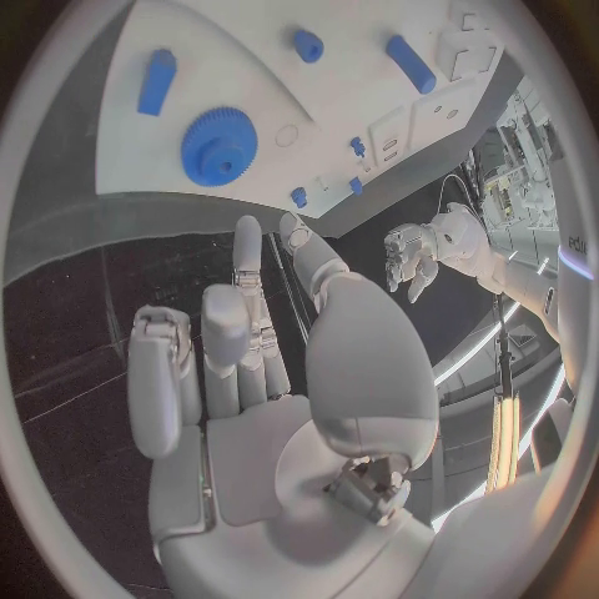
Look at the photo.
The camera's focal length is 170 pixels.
In this picture, how far from the camera is the spot at (356,222), in inches?
25.2 in
Is the spot at (345,222) nearer to the camera than the spot at (381,187), or the other way round?
the spot at (381,187)
whats closer to the camera the spot at (235,219) or the spot at (231,197)
the spot at (231,197)
Please give distance of the spot at (356,222) from the spot at (231,197). (Unit: inches)
23.3 in
How far does the camera sit from the spot at (295,185), in inches?
8.5 in
How far off is the spot at (157,277) from whoever took this picture, in inches?
19.7 in
